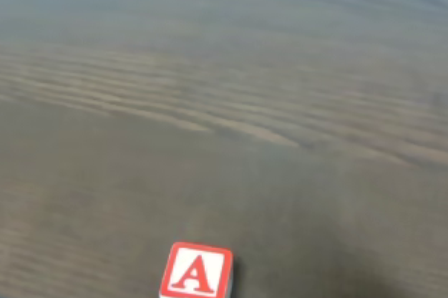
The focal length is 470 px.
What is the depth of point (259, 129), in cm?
33.2
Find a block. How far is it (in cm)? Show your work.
Location: (195, 292)
Edge pixels: (162, 281), (229, 292)
Apparent size = √((229 − 162)² + (292 − 281)²) = 68 px
Physical size ≈ 3.2 cm
Depth = focal length × physical size ÷ apparent size = 470 × 3.2 ÷ 68 = 22.1 cm
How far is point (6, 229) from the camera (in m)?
0.275
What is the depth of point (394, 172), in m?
0.302
